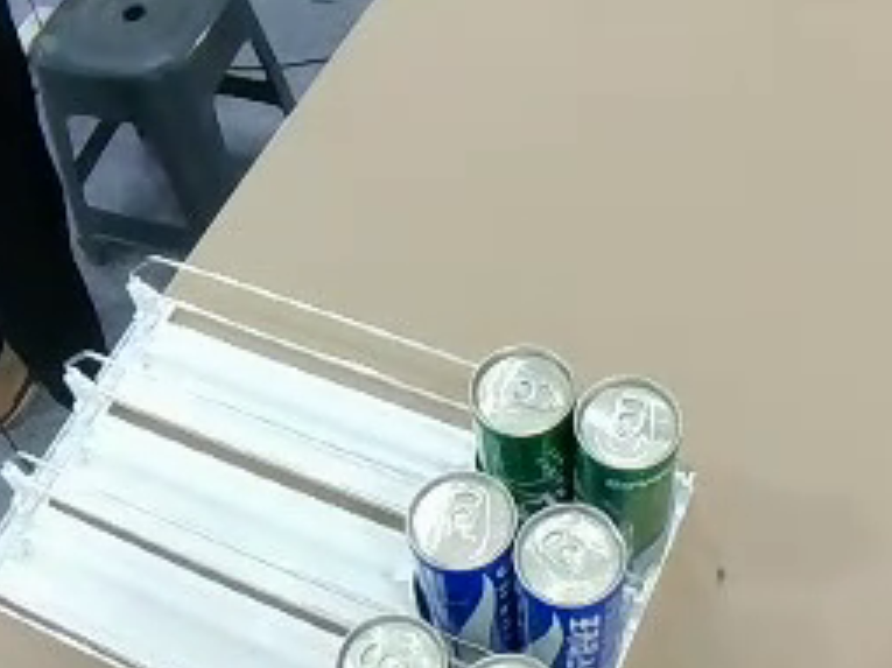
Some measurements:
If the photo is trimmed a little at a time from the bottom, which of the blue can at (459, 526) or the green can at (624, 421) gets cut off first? the blue can
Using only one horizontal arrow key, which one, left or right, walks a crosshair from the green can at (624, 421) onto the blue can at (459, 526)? left
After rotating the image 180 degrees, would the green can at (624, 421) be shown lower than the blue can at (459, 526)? yes
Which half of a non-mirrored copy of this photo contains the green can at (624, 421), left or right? right
